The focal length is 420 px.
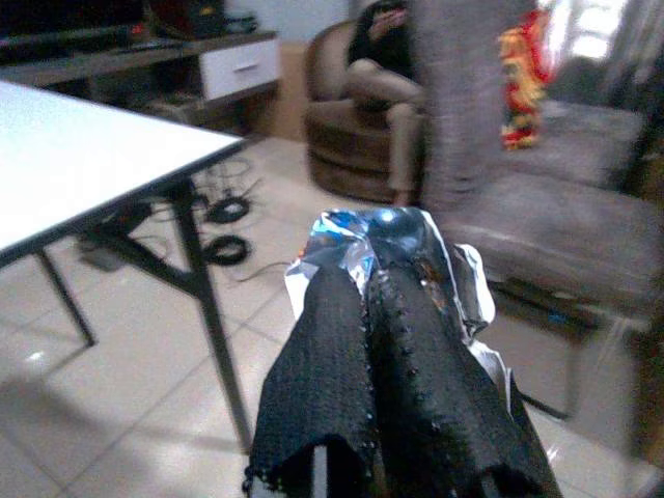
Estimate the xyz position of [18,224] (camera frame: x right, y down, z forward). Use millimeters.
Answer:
(-288, -19, 381)

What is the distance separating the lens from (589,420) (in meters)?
0.95

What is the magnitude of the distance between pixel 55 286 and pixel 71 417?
31.0 centimetres

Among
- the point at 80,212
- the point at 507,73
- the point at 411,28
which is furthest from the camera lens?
the point at 507,73

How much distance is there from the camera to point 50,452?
0.91 meters

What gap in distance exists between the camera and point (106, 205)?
1.398ft

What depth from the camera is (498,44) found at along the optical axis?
98.0cm

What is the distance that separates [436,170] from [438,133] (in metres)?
0.08

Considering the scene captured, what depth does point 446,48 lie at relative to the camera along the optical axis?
2.728 ft

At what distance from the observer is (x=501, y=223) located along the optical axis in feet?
2.87

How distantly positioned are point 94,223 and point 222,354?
1.248 feet

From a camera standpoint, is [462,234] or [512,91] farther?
[512,91]

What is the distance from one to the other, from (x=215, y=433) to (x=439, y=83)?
885 mm

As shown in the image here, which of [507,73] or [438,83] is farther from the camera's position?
[507,73]

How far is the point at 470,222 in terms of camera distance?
0.88m

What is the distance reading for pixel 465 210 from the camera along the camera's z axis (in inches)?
36.29

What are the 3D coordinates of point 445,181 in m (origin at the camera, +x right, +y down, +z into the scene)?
(0.235, -0.134, 0.879)

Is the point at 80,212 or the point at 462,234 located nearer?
the point at 80,212

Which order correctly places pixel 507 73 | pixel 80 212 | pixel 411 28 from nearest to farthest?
pixel 80 212 → pixel 411 28 → pixel 507 73

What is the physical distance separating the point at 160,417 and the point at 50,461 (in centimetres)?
22.6

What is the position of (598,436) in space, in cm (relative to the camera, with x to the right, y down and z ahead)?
(58.3, 42.1, 92.2)

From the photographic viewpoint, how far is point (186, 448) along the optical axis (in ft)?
2.98

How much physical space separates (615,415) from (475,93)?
798 millimetres
